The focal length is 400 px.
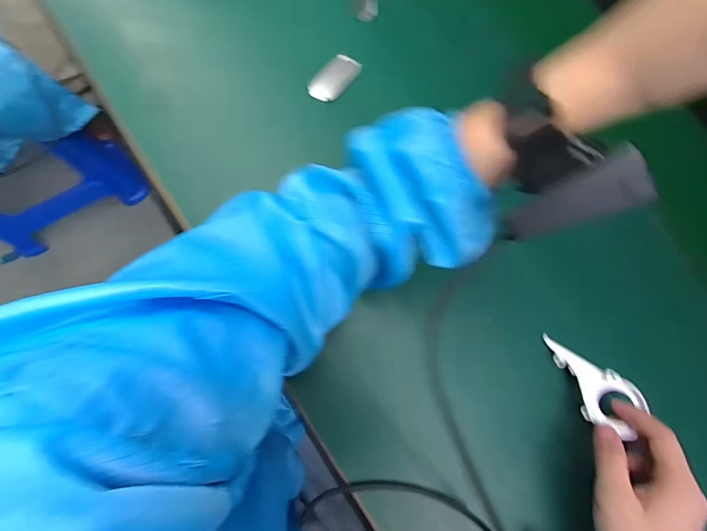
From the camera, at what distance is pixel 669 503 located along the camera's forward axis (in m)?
0.271

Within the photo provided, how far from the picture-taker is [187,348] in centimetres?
17.6

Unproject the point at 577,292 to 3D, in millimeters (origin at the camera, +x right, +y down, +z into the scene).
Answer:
(296, 35, 525)

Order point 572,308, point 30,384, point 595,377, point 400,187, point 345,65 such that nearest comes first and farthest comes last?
point 30,384 < point 400,187 < point 595,377 < point 345,65 < point 572,308

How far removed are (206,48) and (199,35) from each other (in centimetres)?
1.6

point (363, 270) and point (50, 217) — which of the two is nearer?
point (363, 270)

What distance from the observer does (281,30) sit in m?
0.515

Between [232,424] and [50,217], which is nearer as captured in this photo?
[232,424]

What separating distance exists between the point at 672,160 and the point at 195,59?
2.109ft

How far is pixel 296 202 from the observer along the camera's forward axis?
0.267 m

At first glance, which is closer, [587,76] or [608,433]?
[587,76]

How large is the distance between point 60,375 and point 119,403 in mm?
21

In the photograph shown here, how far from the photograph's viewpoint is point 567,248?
52.4 centimetres

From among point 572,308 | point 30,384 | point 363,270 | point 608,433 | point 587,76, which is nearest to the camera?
point 30,384

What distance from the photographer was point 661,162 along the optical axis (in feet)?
1.807

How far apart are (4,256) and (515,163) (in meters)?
1.370

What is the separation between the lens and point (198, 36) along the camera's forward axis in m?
0.499

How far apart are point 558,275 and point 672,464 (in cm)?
30.0

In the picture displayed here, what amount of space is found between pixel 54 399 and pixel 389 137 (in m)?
0.202

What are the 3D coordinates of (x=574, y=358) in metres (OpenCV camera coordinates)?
(0.193, 0.081, 0.347)

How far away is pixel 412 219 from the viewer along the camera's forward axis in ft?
0.761

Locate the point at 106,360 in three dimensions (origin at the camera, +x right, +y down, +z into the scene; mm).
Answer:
(-93, 36, 149)

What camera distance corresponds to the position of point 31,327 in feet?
0.548
